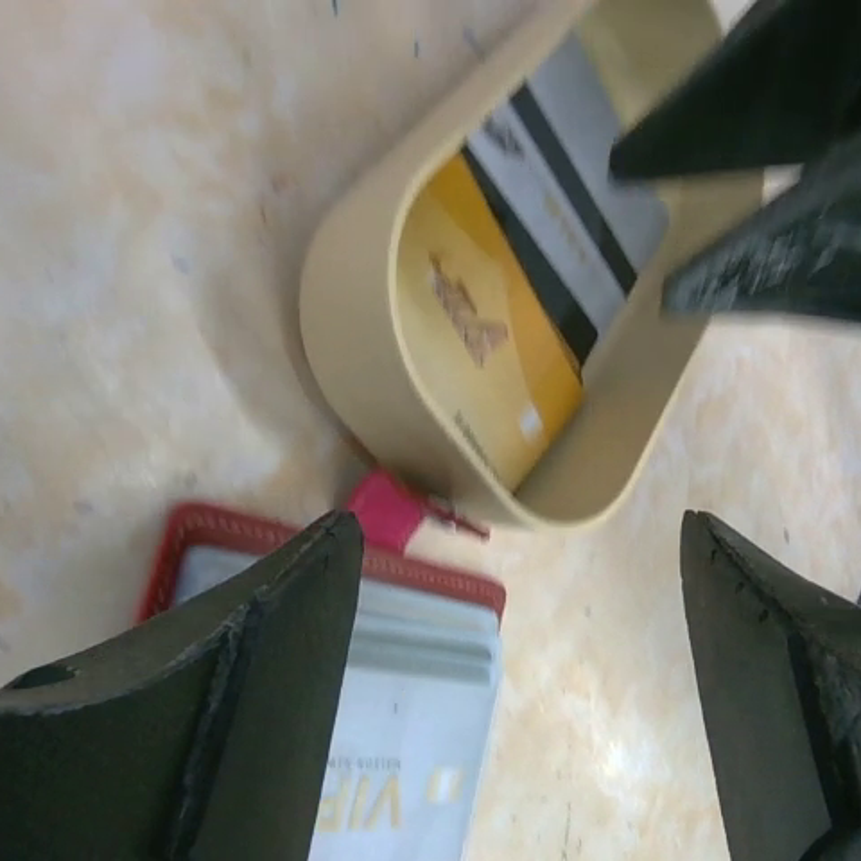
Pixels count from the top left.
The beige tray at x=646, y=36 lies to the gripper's right.
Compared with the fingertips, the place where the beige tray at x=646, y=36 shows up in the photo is higher.
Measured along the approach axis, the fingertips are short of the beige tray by 20.6cm.
